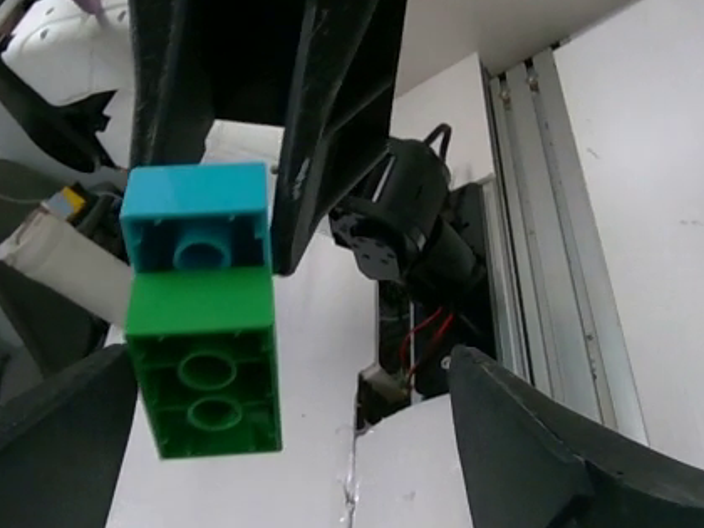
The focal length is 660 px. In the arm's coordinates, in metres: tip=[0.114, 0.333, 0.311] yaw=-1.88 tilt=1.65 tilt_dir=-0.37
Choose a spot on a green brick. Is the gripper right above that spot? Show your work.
Green brick: at (207, 372)
Spot straight below the gripper: (290, 359)
Error right in the picture ~ -0.017 m
Error up in the picture ~ -0.002 m
Picture right, in the arm's axes = (cos(yaw), sin(yaw)) = (cos(-1.88), sin(-1.88)) = (-0.304, -0.953)
Picture up, in the arm's axes = (-sin(yaw), cos(yaw)) = (0.953, -0.304)
Move = error right * picture right + error up * picture up = -0.017 * (-0.304, -0.953) + (-0.002) * (0.953, -0.304) = (0.003, 0.017) m
Goal = tip + move = (0.114, 0.333) + (0.003, 0.017) = (0.117, 0.350) m
Length of the move = sqrt(0.003**2 + 0.017**2) = 0.017 m
Lined up (within 0.02 m)? 0.017 < 0.02, so yes
